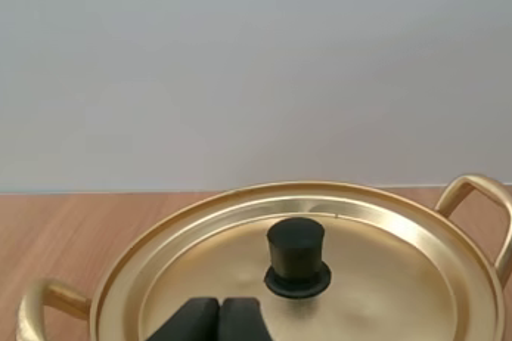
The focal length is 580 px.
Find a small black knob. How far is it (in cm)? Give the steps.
Location: (298, 273)
Endpoints: (298, 217), (298, 297)
Span in pixels = 297 − 217 = 80 px
True span ≈ 3.2 cm
Distance = focal length × true span ÷ span in pixels = 580 × 3.2 ÷ 80 = 23.2 cm
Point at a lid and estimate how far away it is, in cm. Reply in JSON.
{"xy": [381, 301], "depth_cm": 22.1}
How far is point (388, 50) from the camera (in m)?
0.394
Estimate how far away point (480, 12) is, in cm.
37.7
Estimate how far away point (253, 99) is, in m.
0.417
